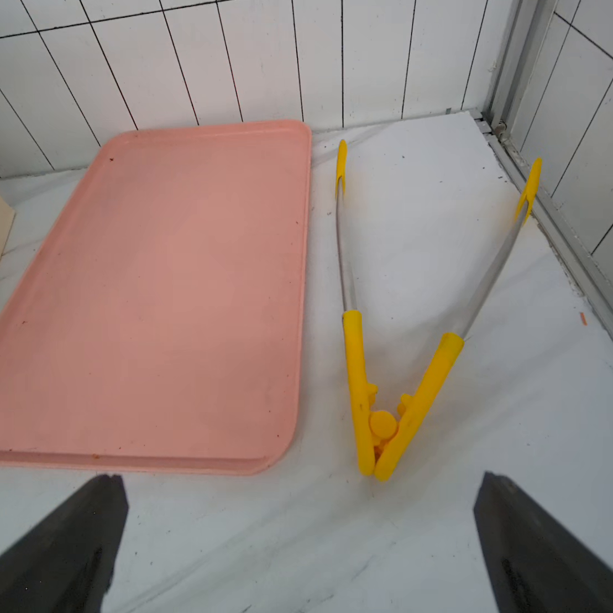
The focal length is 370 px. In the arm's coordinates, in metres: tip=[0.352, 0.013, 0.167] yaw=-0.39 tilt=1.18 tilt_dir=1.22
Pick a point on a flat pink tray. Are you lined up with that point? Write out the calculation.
Flat pink tray: pixel (158, 296)
Where the gripper would land if lowered straight down: (326, 569)
Offset right in the picture ≈ -0.143 m
Offset up in the picture ≈ 0.184 m
Picture right, in the arm's axes = (cos(yaw), sin(yaw)) = (cos(-0.39), sin(-0.39)) = (0.925, -0.380)
Picture up, in the arm's axes = (-sin(yaw), cos(yaw)) = (0.380, 0.925)
Move = offset right × picture right + offset up × picture up = -0.143 × (0.925, -0.380) + 0.184 × (0.380, 0.925) = (-0.062, 0.225) m
Goal = tip + move = (0.352, 0.013) + (-0.062, 0.225) = (0.290, 0.238) m
Distance to move = √((-0.062)² + 0.225²) = 0.233 m
Lined up (within 0.02 m)? 0.233 ≥ 0.02, so no
